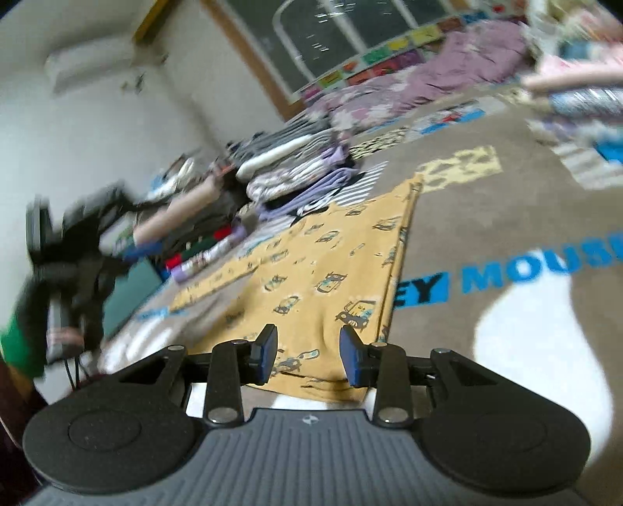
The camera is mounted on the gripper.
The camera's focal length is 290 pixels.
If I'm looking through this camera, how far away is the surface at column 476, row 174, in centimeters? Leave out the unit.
31.4
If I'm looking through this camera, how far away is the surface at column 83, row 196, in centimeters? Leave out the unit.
140.1
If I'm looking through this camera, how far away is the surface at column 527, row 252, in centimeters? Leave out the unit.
16.9
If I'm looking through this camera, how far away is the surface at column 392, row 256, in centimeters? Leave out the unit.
25.5
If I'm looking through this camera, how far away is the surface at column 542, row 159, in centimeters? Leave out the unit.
24.5
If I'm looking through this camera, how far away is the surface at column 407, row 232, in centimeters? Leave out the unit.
29.7
